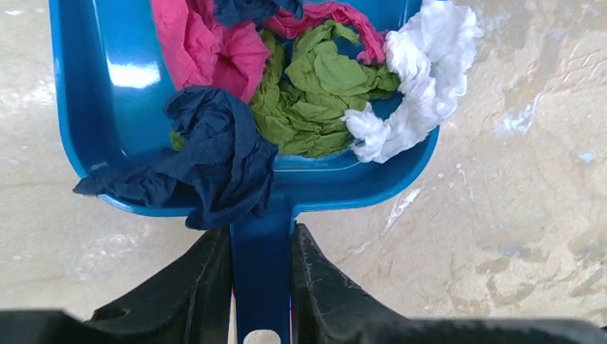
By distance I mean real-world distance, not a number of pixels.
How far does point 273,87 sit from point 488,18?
0.121m

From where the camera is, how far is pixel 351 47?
0.137m

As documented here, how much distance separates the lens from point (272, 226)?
0.130m

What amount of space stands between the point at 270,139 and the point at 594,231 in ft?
0.661

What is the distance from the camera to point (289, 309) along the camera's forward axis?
0.132 metres

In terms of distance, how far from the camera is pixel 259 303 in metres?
0.130

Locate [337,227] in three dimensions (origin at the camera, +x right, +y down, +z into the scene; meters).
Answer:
(0.016, 0.026, 0.202)

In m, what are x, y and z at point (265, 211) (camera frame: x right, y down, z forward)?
(-0.012, 0.012, 0.129)

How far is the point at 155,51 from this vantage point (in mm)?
136

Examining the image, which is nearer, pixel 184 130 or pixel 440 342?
pixel 440 342

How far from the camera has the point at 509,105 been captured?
0.204m

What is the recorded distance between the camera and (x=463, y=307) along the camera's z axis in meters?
0.229

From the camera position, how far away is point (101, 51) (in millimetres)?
133

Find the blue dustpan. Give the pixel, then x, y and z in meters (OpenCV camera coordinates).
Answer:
(109, 71), at (-0.065, -0.034, 0.134)

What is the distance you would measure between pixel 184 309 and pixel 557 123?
208 millimetres

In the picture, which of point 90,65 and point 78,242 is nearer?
point 90,65

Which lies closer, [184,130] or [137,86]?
[184,130]

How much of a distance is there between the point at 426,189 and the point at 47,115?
172 mm
